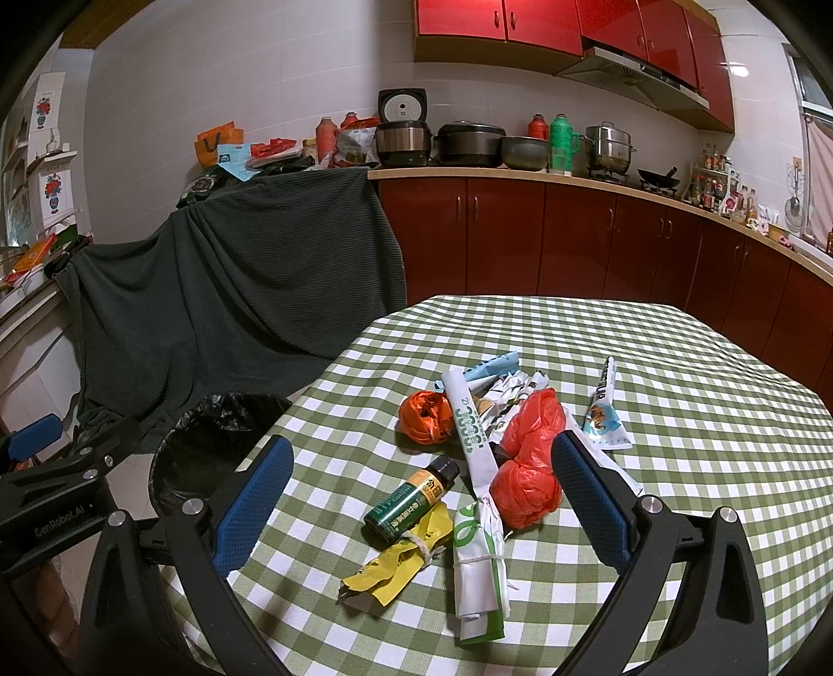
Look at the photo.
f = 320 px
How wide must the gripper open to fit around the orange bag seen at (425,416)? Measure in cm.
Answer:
approx. 4.0 cm
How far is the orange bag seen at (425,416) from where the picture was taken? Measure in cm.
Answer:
approx. 23.2 cm
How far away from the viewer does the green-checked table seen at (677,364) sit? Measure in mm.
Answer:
approx. 319 mm
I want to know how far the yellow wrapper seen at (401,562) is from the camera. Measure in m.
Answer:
approx. 0.149 m
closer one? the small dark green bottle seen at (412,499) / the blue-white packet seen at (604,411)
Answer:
the small dark green bottle
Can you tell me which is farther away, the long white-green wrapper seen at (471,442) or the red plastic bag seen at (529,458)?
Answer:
the long white-green wrapper
